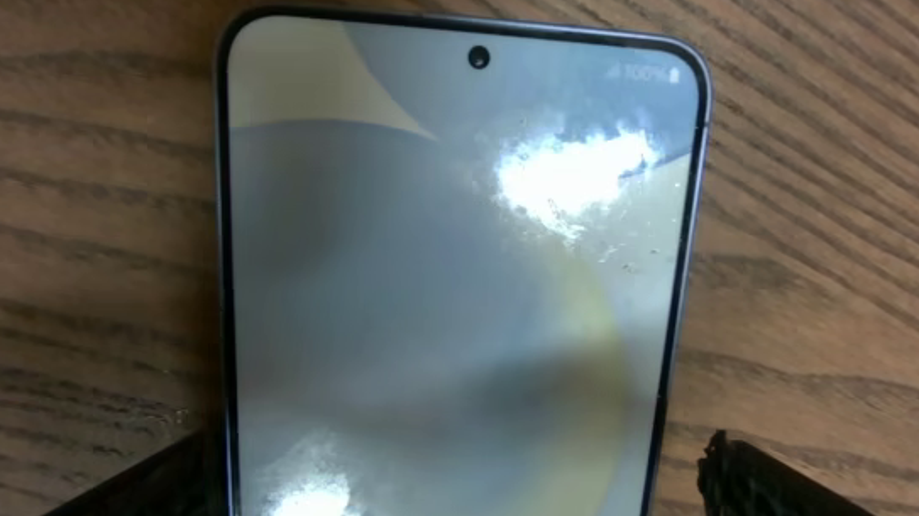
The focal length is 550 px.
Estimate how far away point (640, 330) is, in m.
0.10
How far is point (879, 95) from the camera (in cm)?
10.2
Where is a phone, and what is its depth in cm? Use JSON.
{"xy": [462, 153], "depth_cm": 8.6}
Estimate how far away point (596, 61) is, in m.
0.09
